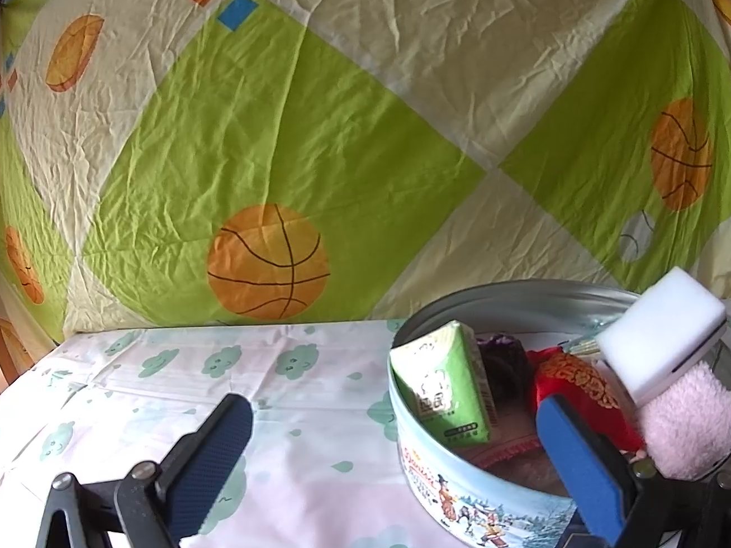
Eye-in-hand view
the green tissue pack width across ... 0.047m
larger camera distance the round cookie tin or the white sponge ... the white sponge
the red pouch observed depth ... 0.169m
